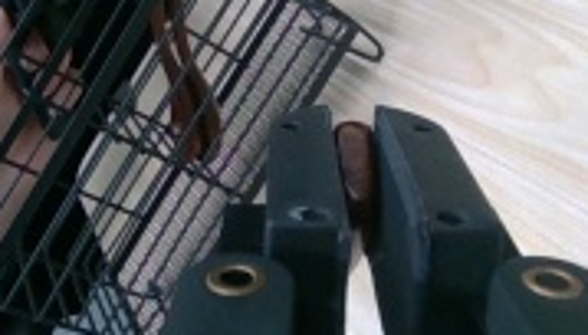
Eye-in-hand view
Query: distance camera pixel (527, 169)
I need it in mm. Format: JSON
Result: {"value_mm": 287}
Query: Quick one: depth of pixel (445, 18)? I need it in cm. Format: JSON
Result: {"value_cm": 35.2}
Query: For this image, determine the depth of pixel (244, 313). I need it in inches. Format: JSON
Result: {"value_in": 2.6}
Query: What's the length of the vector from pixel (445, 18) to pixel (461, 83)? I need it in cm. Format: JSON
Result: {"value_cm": 4.3}
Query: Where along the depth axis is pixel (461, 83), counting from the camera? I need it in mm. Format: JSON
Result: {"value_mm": 328}
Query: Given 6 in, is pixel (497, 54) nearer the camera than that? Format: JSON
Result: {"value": false}
